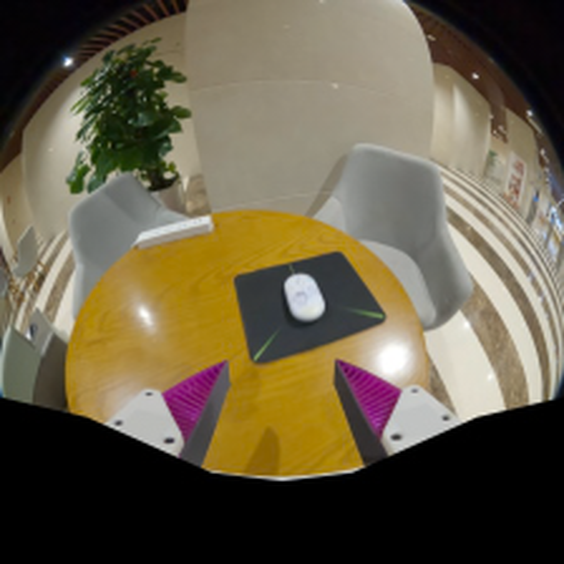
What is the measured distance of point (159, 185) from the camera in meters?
1.514

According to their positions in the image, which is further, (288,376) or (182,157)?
(182,157)

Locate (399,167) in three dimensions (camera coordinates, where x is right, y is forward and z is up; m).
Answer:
(0.540, 0.814, 0.526)

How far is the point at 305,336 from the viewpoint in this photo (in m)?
0.358

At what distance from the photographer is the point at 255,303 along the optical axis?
40.6 cm

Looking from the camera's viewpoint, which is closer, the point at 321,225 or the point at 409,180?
the point at 321,225

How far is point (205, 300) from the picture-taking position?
0.415m

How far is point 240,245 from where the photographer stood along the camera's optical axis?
0.522 meters

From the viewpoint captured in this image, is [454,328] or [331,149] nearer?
[331,149]

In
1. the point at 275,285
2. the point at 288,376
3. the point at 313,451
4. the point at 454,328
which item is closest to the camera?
the point at 313,451

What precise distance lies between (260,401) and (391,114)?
4.443 ft

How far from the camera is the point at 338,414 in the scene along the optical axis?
268mm

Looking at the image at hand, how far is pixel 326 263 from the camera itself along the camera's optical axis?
0.469 metres

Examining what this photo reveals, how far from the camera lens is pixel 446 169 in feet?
12.579

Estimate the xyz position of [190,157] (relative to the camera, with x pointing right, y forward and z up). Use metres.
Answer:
(-1.369, 2.684, 1.836)

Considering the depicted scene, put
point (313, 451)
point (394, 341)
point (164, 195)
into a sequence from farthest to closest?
point (164, 195), point (394, 341), point (313, 451)

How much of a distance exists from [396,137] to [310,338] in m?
1.235

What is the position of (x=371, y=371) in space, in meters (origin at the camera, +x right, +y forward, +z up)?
(0.141, 0.308, -0.143)

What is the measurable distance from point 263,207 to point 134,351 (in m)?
0.926

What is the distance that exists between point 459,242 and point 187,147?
3806 mm

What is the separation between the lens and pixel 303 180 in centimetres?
102.9

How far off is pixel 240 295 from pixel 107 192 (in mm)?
1045

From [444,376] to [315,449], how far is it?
1331mm
